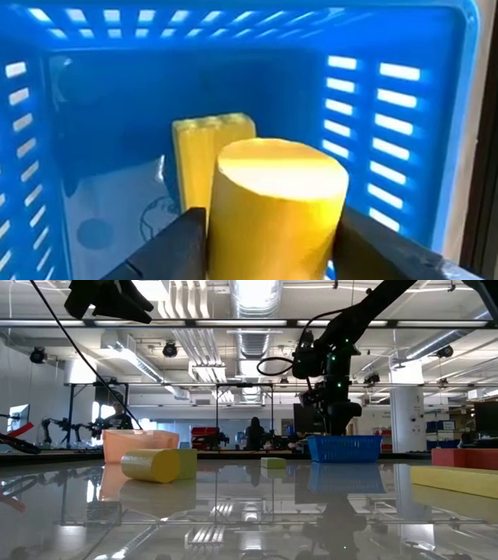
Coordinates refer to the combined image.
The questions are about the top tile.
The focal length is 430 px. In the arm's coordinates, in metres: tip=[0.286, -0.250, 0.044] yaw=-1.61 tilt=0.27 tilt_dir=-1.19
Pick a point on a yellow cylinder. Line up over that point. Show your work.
Yellow cylinder: pixel (267, 258)
Spot straight below the gripper: (278, 227)
Error right in the image ≈ -0.009 m
Error up in the image ≈ 0.003 m
Image right, in the arm's axes = (cos(yaw), sin(yaw)) = (cos(-1.61), sin(-1.61)) = (-0.039, -0.999)
Image up, in the arm's axes = (-sin(yaw), cos(yaw)) = (0.999, -0.039)
Move = error right * image right + error up * image up = -0.009 * (-0.039, -0.999) + 0.003 * (0.999, -0.039) = (0.003, 0.009) m
Goal = tip + move = (0.286, -0.250) + (0.003, 0.009) = (0.289, -0.241) m
Length of the move = sqrt(0.003^2 + 0.009^2) = 0.009 m
Lined up already (within 0.02 m)? 0.009 < 0.02, so yes
